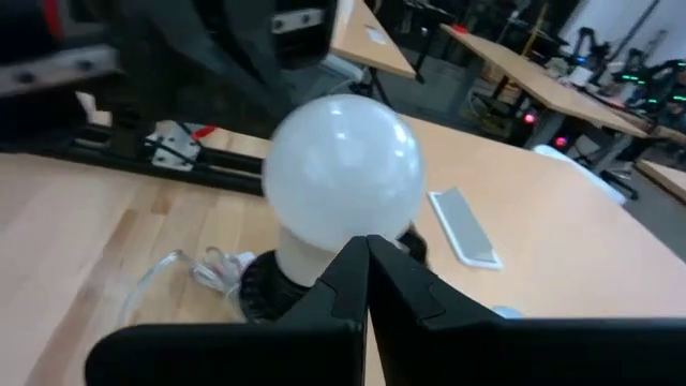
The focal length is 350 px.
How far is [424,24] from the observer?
386.6cm

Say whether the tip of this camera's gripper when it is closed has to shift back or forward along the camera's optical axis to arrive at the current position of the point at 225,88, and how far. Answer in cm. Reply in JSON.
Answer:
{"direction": "forward", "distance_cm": 4.4}

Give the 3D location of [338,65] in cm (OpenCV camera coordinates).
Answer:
(-0.8, -47.2, 131.1)

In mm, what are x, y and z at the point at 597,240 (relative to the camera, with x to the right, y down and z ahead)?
(583, 112, 781)

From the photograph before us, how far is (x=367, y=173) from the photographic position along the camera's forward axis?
0.124 meters

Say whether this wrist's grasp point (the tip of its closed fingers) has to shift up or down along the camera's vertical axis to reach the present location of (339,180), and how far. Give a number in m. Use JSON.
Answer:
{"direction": "up", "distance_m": 0.022}

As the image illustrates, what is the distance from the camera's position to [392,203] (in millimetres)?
128

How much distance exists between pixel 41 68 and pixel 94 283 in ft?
0.917

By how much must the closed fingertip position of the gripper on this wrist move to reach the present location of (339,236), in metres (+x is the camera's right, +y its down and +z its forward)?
(-0.011, -0.002, 0.021)

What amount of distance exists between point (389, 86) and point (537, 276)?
331.3 cm

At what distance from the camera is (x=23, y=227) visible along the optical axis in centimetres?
36.2

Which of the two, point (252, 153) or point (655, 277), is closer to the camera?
point (252, 153)

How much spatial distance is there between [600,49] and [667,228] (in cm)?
172.6

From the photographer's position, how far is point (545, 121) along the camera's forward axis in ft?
8.094

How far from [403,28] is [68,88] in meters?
4.241

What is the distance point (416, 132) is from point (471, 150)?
0.165 metres

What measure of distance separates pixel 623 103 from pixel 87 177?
3625mm

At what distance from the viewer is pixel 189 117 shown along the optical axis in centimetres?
16.9

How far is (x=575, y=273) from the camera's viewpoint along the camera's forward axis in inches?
25.17

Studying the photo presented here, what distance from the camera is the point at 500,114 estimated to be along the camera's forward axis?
357.7 centimetres

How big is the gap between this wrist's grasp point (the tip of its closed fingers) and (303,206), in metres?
0.033

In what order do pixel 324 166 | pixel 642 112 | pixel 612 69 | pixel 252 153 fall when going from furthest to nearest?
pixel 612 69 → pixel 642 112 → pixel 252 153 → pixel 324 166

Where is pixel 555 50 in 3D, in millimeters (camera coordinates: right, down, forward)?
(2054, -1338, 3288)

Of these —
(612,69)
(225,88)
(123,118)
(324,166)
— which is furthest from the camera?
(612,69)

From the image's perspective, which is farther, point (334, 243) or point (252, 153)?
point (252, 153)

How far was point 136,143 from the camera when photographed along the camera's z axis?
458mm

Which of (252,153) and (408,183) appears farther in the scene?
(252,153)
